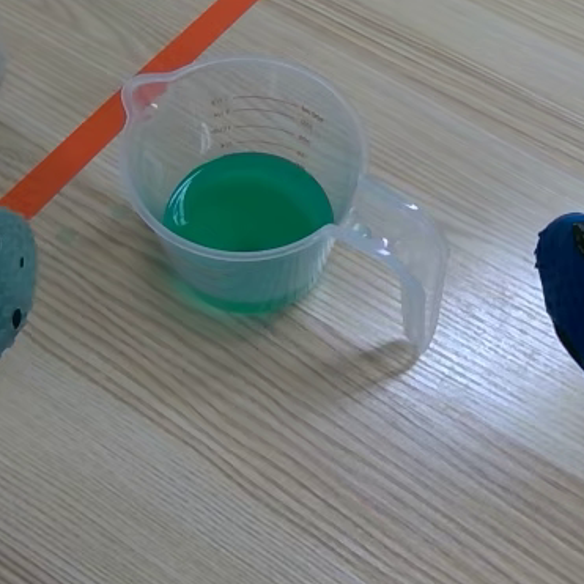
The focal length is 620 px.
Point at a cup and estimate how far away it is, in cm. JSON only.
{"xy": [210, 110], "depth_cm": 26.8}
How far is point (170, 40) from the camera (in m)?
0.370
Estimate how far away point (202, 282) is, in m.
0.254
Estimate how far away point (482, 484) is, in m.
0.265
